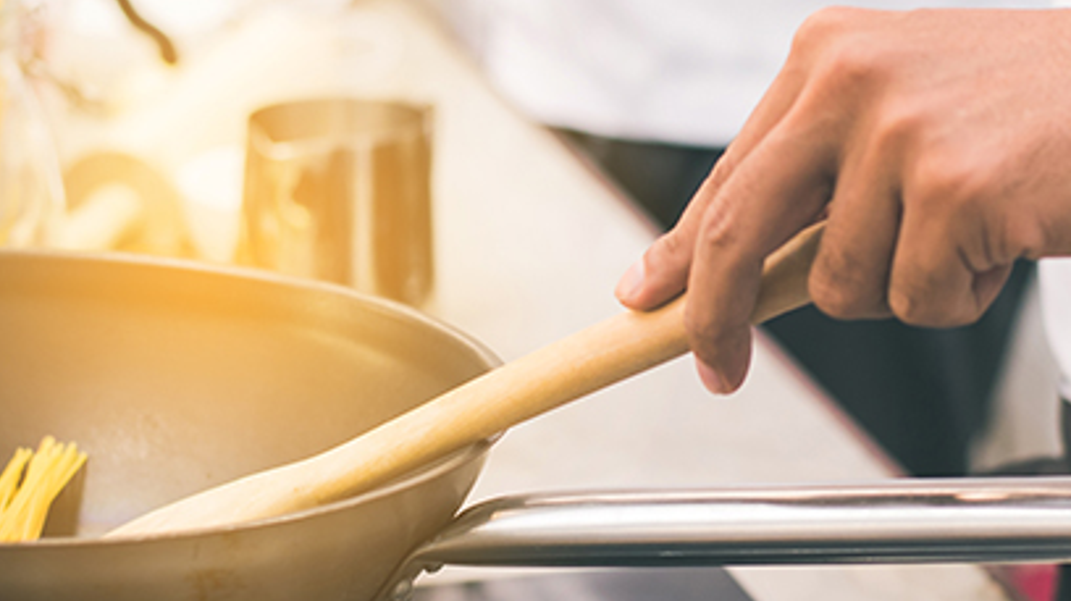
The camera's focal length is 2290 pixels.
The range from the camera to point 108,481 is 74 cm.
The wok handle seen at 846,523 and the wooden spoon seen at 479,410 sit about 10 cm from each other.
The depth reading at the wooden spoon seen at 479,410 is 62 cm.
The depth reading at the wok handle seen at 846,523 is 61 cm.
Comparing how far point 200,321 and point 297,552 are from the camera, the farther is point 200,321.
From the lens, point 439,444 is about 63 cm away.
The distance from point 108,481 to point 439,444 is 17 cm.
